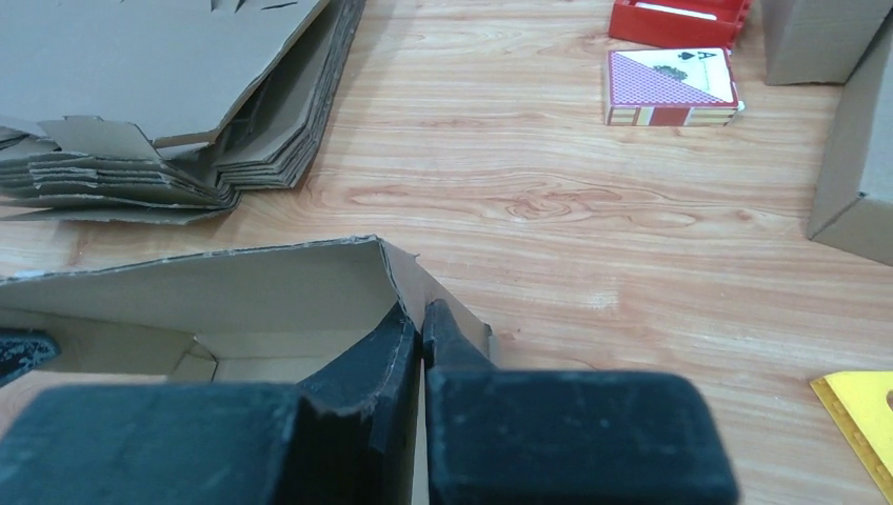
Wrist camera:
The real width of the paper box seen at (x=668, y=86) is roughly 9.4 centimetres.
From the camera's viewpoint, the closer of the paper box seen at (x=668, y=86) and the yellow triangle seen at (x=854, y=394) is the yellow triangle.
